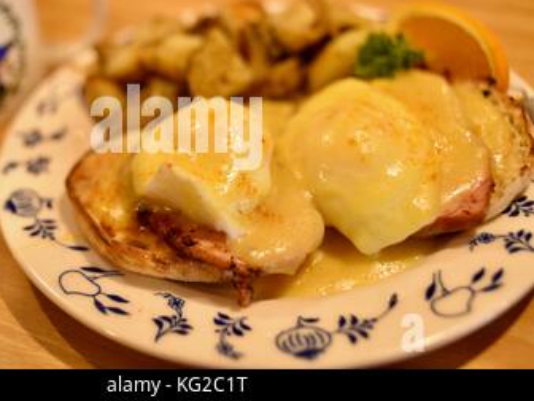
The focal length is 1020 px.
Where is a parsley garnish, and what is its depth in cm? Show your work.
Position in the image: (385, 56)
Edge pixels: (356, 61), (421, 51)
Apparent size = sqrt((421 - 356)**2 + (61 - 51)**2) = 66 px
True size ~ 2.9 cm
Distance = focal length * true size / apparent size = 1020 * 2.9 / 66 = 44.8 cm
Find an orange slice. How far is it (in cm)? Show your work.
Position in the image: (453, 42)
Edge pixels: (401, 11), (507, 75)
Apparent size = sqrt((507 - 401)**2 + (75 - 11)**2) = 124 px
True size ~ 5.5 cm
Distance = focal length * true size / apparent size = 1020 * 5.5 / 124 = 45.2 cm
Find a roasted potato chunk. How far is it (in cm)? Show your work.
Position in the image: (218, 69)
Edge pixels: (205, 37), (229, 94)
Apparent size = sqrt((229 - 205)**2 + (94 - 37)**2) = 62 px
True size ~ 2.9 cm
Distance = focal length * true size / apparent size = 1020 * 2.9 / 62 = 47.7 cm
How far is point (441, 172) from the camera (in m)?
0.409
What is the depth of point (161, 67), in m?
0.495
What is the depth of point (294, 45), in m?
0.485
